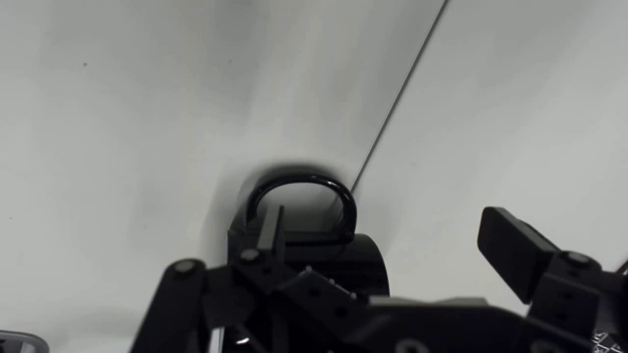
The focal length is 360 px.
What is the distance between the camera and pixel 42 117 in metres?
0.210

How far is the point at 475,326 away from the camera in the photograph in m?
0.090

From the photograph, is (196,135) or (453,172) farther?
(453,172)

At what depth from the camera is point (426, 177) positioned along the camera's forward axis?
283 millimetres

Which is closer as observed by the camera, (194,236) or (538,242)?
(538,242)

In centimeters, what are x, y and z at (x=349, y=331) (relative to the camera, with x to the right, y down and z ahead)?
(0.8, 3.4, 7.9)

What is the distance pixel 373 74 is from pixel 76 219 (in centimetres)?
22.0

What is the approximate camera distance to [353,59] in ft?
0.753

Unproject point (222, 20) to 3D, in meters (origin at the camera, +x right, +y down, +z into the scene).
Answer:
(-0.052, -0.089, 0.205)

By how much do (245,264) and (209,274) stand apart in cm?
1.1

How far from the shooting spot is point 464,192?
298 mm

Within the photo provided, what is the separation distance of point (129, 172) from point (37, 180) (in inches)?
2.11

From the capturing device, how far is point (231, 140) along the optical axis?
238 mm

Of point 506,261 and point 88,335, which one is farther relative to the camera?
point 88,335

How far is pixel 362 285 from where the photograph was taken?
21.8cm

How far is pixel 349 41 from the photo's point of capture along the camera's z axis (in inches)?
8.84

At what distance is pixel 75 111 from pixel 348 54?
16.7 cm

